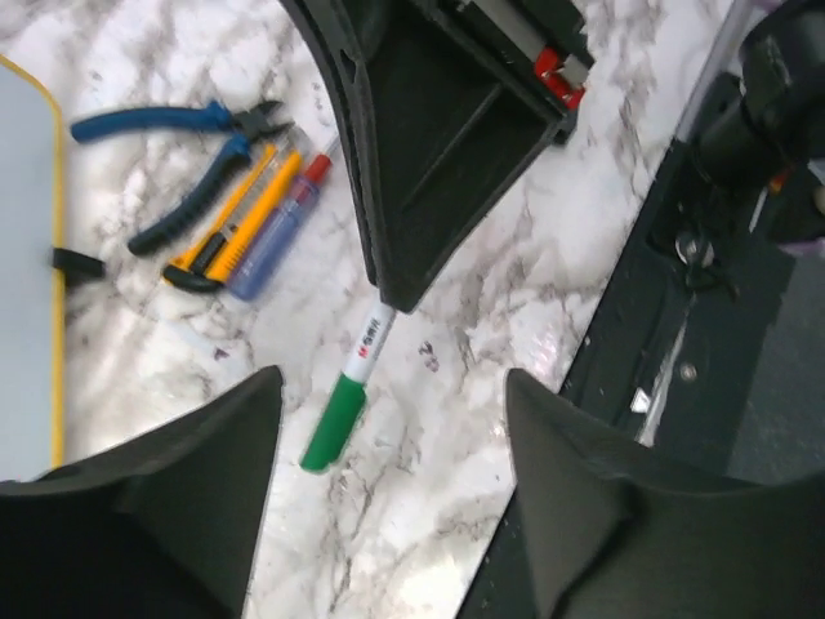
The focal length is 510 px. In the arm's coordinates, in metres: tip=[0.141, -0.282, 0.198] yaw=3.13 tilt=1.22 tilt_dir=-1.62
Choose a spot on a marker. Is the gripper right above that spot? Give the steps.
Marker: pixel (351, 387)
Where the gripper would land: (375, 443)
Error right in the image ≈ -0.013 m
Error up in the image ≈ 0.006 m
Image right, in the arm's axes = (cos(yaw), sin(yaw)) = (cos(3.13), sin(3.13)) = (-1.000, 0.012)
Image up, in the arm's axes = (-sin(yaw), cos(yaw)) = (-0.012, -1.000)
Move = error right * image right + error up * image up = -0.013 * (-1.000, 0.012) + 0.006 * (-0.012, -1.000) = (0.013, -0.006) m
Goal = tip + move = (0.141, -0.282) + (0.013, -0.006) = (0.154, -0.288) m
Length of the move = sqrt(0.013^2 + (-0.006)^2) = 0.014 m
Lined up (within 0.02 m)? 0.014 < 0.02, so yes
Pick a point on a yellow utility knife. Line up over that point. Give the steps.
Yellow utility knife: pixel (239, 213)
Where the gripper would land: (375, 443)
Error right in the image ≈ -0.098 m
Error up in the image ≈ 0.151 m
Image right, in the arm's axes = (cos(yaw), sin(yaw)) = (cos(3.13), sin(3.13)) = (-1.000, 0.012)
Image up, in the arm's axes = (-sin(yaw), cos(yaw)) = (-0.012, -1.000)
Move = error right * image right + error up * image up = -0.098 * (-1.000, 0.012) + 0.151 * (-0.012, -1.000) = (0.096, -0.152) m
Goal = tip + move = (0.141, -0.282) + (0.096, -0.152) = (0.237, -0.434) m
Length of the move = sqrt(0.096^2 + (-0.152)^2) = 0.180 m
Lined up to begin with (within 0.02 m)? 0.180 >= 0.02, so no
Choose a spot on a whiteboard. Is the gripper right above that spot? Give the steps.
Whiteboard: pixel (26, 258)
Where the gripper would land: (375, 443)
Error right in the image ≈ -0.209 m
Error up in the image ≈ 0.099 m
Image right, in the arm's axes = (cos(yaw), sin(yaw)) = (cos(3.13), sin(3.13)) = (-1.000, 0.012)
Image up, in the arm's axes = (-sin(yaw), cos(yaw)) = (-0.012, -1.000)
Move = error right * image right + error up * image up = -0.209 * (-1.000, 0.012) + 0.099 * (-0.012, -1.000) = (0.208, -0.102) m
Goal = tip + move = (0.141, -0.282) + (0.208, -0.102) = (0.349, -0.384) m
Length of the move = sqrt(0.208^2 + (-0.102)^2) = 0.232 m
Lined up (within 0.02 m)? 0.232 >= 0.02, so no
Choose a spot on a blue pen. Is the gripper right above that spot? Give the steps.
Blue pen: pixel (284, 219)
Where the gripper would land: (375, 443)
Error right in the image ≈ -0.067 m
Error up in the image ≈ 0.146 m
Image right, in the arm's axes = (cos(yaw), sin(yaw)) = (cos(3.13), sin(3.13)) = (-1.000, 0.012)
Image up, in the arm's axes = (-sin(yaw), cos(yaw)) = (-0.012, -1.000)
Move = error right * image right + error up * image up = -0.067 * (-1.000, 0.012) + 0.146 * (-0.012, -1.000) = (0.065, -0.147) m
Goal = tip + move = (0.141, -0.282) + (0.065, -0.147) = (0.206, -0.429) m
Length of the move = sqrt(0.065^2 + (-0.147)^2) = 0.161 m
Lined up (within 0.02 m)? 0.161 >= 0.02, so no
